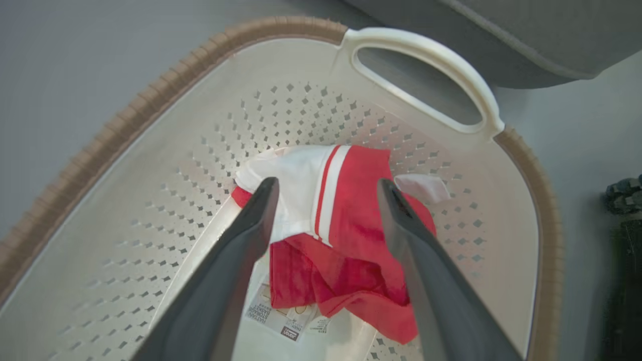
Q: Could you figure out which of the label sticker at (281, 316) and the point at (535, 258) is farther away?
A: I'd go with the label sticker at (281, 316).
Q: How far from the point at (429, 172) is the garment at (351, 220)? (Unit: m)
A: Best guess: 0.088 metres.
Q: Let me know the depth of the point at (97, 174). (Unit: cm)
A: It's about 10.4 centimetres away.
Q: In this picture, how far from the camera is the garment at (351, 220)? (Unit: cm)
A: Roughly 17.1 centimetres from the viewpoint.
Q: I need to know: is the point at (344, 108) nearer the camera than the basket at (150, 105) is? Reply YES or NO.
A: NO.
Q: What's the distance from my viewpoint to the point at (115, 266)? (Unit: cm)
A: Its depth is about 13.9 centimetres.
